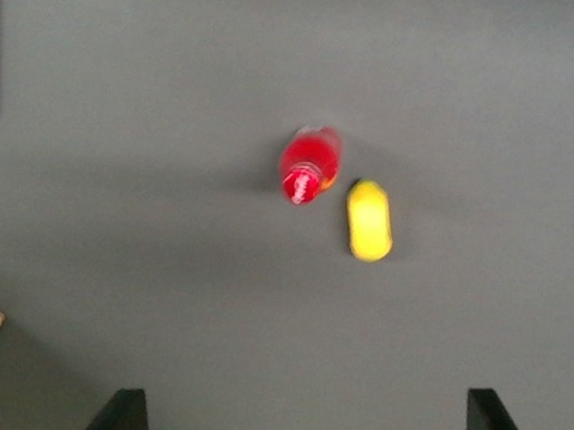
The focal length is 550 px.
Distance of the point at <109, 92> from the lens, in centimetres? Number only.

58.4

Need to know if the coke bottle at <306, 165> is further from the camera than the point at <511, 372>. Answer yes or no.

No

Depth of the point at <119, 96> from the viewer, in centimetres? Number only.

58.4

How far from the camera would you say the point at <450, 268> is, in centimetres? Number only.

59.4

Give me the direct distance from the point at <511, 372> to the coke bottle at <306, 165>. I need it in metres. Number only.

0.394

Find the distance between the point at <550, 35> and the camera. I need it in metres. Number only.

0.518

